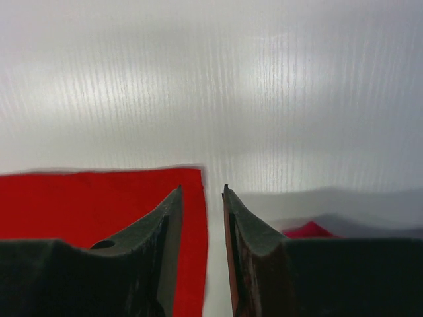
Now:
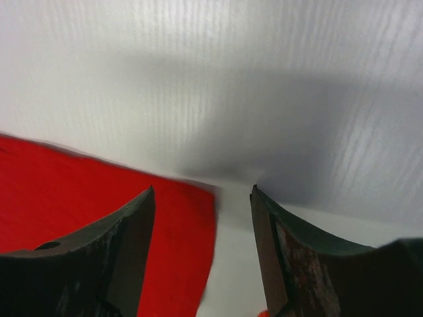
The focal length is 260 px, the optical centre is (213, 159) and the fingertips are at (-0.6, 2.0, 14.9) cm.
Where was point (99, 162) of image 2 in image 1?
[95, 173]
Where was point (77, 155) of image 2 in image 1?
[72, 173]
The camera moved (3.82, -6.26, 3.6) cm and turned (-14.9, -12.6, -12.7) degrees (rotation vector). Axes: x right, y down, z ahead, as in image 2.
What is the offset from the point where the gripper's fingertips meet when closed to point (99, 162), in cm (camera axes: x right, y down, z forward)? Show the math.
Same point in image 1: (95, 173)
Lens distortion: small
Corrected for the turn = (95, 173) rotated by (14.9, 12.6, 12.7) degrees = (163, 87)
Disparity in y = 87 - 162 = -75 px
Pixels from centre = 87 - 159 = -72 px
Depth = (focal length * move down - pixels from centre * move ahead) / disparity = (260 * (-6.26) - (-72) * 3.6) / (-75) = (-1627.6 - (-259.2)) / (-75) = -1368.4 / (-75) = 18.2 cm
Right of the camera = (x - centre x) * depth / focal length = (99 - 213) * 18.2 / 260 = -8.0 cm
Down from the camera = (y - centre y) * depth / focal length = (162 - 159) * 18.2 / 260 = 0.2 cm
Offset = (right, down, depth) - fingertips = (-8.0, 0.2, 18.2) - (-0.6, 2.0, 14.9) = (-7.4, -1.8, 3.3) cm
Would closing now pinch that exact spot? no
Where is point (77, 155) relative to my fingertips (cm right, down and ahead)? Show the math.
Same point in image 1: (72, 173)
Lens distortion: small
Corrected for the turn = (72, 173) rotated by (14.9, 12.6, 12.7) degrees = (143, 83)
Disparity in y = 83 - 155 = -72 px
Pixels from centre = 83 - 159 = -76 px
Depth = (focal length * move down - pixels from centre * move ahead) / disparity = (260 * (-6.26) - (-76) * 3.6) / (-72) = (-1627.6 - (-273.6)) / (-72) = -1354 / (-72) = 18.8 cm
Right of the camera = (x - centre x) * depth / focal length = (77 - 213) * 18.8 / 260 = -9.8 cm
Down from the camera = (y - centre y) * depth / focal length = (155 - 159) * 18.8 / 260 = -0.3 cm
Offset = (right, down, depth) - fingertips = (-9.8, -0.3, 18.8) - (-0.6, 2.0, 14.9) = (-9.2, -2.3, 3.9) cm
Would closing now pinch that exact spot? no
